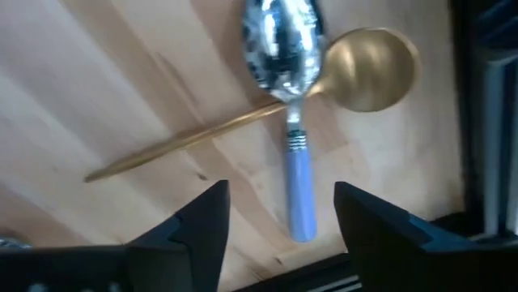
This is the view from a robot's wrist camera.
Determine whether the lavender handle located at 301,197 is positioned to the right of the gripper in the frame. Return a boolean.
true
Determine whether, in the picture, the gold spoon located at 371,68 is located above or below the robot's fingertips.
Above.
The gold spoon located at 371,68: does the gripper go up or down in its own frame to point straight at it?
Up.
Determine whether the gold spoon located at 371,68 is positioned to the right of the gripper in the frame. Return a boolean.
true
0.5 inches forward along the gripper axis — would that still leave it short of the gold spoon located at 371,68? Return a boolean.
true
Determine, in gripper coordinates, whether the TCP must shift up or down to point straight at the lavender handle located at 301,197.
Down.
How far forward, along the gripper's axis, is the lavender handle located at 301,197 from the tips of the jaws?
Roughly 1.8 inches.
